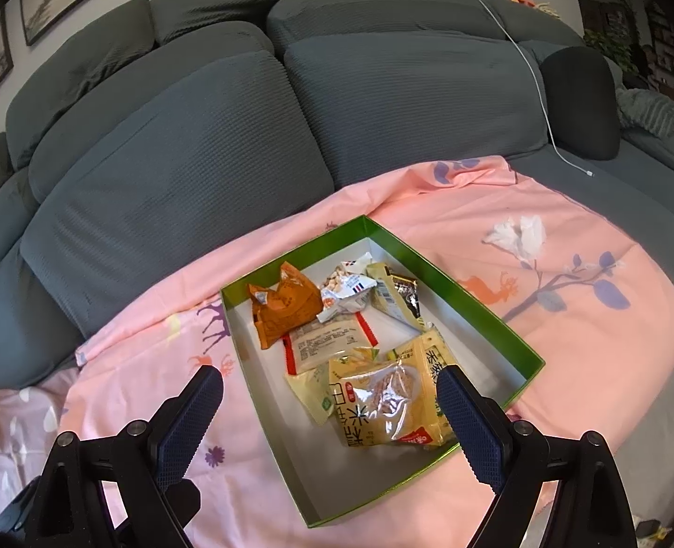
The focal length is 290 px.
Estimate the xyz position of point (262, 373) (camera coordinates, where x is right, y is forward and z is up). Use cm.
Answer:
(-8.2, 29.5, -10.8)

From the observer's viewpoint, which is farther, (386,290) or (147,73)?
(147,73)

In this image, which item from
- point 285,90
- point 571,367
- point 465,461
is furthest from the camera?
point 285,90

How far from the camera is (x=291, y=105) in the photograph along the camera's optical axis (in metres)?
0.440

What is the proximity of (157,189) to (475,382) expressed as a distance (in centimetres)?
51.4

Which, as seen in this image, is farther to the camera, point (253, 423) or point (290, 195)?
point (290, 195)

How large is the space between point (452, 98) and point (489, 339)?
1.612 feet

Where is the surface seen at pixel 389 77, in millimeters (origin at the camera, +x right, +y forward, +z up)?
(96, 430, 359)

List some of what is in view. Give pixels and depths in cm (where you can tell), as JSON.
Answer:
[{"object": "white charging cable", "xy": [540, 94]}, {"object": "grey sofa", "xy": [239, 123], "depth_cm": 40.2}, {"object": "crumpled white tissue", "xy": [519, 237], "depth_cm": 32.7}, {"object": "yellow rice-cake packet", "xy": [389, 403], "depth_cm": 18.6}, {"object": "orange packet", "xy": [282, 307], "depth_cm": 29.2}, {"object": "white nut packet", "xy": [344, 288], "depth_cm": 29.8}]

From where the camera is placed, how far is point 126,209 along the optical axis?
0.385 metres

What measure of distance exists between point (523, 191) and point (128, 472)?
1.919ft

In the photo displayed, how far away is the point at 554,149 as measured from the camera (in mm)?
564

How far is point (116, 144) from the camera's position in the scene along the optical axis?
1.180 ft

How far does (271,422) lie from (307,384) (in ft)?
0.168

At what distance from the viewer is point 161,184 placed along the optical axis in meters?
0.393

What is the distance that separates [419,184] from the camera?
0.479m

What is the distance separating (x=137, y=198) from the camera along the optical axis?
1.268 feet

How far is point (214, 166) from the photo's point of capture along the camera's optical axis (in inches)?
16.21
